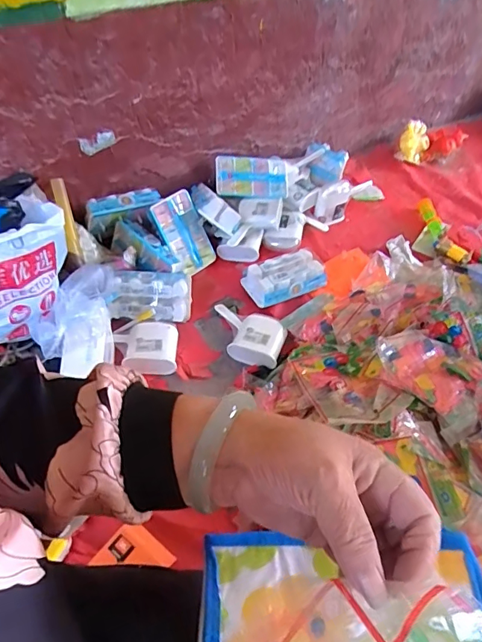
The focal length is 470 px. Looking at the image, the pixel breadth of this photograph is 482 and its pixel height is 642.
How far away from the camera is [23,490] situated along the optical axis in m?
0.29

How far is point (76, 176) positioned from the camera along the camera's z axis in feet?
3.35

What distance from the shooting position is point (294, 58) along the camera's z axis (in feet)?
3.67

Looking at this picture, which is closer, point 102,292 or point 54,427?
point 54,427

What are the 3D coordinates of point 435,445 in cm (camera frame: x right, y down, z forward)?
(32.4, 20.8, 77.6)

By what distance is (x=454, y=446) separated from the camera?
31.07 inches

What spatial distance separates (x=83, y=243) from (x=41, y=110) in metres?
0.28

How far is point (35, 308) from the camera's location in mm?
786

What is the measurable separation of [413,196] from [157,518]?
1.15m

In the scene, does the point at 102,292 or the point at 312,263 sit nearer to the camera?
the point at 102,292

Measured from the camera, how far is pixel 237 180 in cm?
116.7

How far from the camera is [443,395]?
84.2cm

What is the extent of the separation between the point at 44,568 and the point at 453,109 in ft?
6.28

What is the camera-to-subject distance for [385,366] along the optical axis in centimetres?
89.0

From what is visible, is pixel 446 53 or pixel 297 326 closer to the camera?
pixel 297 326

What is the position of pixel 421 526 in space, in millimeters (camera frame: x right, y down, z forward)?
(91, 103, 235)

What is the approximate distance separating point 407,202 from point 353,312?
0.54 metres

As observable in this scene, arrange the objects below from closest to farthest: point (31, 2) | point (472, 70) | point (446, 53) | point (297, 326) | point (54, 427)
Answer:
point (54, 427) → point (31, 2) → point (297, 326) → point (446, 53) → point (472, 70)

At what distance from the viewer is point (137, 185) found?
3.666 ft

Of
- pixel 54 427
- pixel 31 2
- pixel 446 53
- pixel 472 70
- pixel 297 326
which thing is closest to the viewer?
pixel 54 427

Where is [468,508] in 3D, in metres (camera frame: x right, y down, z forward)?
(0.340, 0.281, 0.699)

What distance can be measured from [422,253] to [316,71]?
54.5cm

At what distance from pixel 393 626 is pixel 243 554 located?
0.14 m
